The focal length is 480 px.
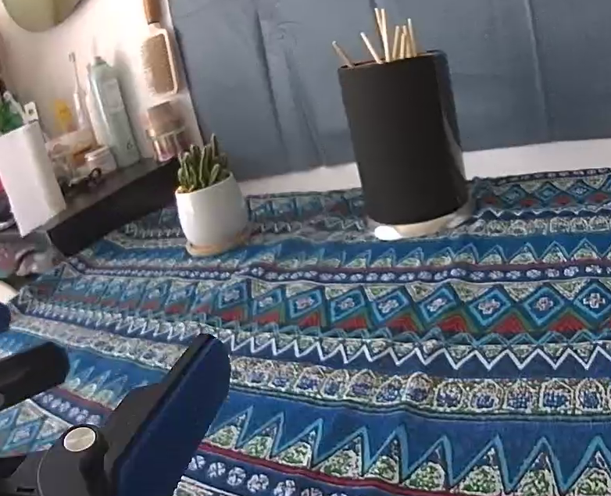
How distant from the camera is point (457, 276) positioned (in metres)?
0.348

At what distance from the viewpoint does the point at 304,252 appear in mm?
479

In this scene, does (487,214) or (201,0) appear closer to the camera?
(487,214)

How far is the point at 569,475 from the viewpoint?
170 mm

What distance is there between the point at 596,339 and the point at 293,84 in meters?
0.592

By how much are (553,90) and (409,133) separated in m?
0.266

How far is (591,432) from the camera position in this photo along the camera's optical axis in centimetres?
18.4

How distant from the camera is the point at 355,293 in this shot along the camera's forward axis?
0.377 m

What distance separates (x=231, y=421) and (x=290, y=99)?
55.8 cm

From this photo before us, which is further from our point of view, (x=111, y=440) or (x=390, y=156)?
(x=390, y=156)

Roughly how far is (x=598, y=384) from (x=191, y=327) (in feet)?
0.992

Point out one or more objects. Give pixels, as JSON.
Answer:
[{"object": "chopsticks", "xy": [391, 44]}]

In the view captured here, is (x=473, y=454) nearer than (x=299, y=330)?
Yes

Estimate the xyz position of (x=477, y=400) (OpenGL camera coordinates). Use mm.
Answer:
(87, -82, -234)

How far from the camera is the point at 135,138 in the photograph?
926 millimetres

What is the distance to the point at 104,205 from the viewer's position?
689 mm

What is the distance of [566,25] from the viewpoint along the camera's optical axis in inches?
18.92

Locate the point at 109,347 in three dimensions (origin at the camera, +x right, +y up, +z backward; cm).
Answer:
(-17.5, -8.9, -39.4)
